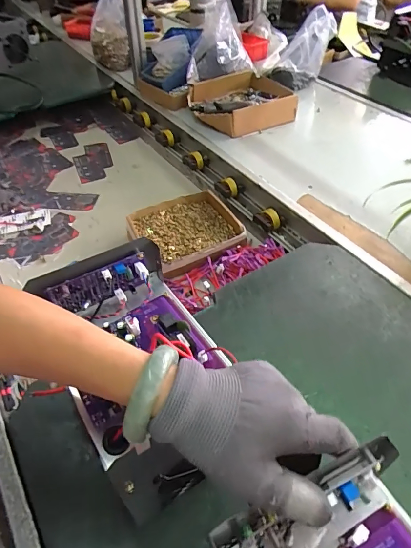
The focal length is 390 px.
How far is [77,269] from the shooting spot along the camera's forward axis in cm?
41.9

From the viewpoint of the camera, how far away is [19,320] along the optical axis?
0.289m

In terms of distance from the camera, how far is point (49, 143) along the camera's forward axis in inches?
49.59

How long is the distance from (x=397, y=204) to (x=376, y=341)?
0.276 m

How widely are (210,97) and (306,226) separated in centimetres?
62.1

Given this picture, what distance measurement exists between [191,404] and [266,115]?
95.9 cm

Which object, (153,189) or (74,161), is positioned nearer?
(153,189)

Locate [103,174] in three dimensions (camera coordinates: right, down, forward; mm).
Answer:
(-289, -283, 1109)

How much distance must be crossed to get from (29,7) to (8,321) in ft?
8.685

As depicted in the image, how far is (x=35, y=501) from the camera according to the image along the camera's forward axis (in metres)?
0.449

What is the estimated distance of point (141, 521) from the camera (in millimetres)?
412

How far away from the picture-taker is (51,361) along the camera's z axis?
289 mm

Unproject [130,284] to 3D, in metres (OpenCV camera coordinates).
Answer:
(-0.089, 0.012, 0.464)

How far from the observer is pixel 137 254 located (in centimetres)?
44.9

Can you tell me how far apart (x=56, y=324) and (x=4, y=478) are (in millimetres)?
290

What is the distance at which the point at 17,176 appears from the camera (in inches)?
44.09

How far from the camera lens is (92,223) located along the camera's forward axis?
3.194 ft

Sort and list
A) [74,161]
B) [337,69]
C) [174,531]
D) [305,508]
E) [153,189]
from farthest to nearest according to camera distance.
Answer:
1. [337,69]
2. [74,161]
3. [153,189]
4. [174,531]
5. [305,508]

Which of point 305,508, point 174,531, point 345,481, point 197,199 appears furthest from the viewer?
point 197,199

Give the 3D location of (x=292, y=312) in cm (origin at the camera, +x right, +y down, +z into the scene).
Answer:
(13.9, 6.2, 62.8)

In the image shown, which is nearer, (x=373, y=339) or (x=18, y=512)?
(x=18, y=512)

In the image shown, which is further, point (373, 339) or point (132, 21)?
point (132, 21)

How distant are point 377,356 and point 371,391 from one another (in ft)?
0.189
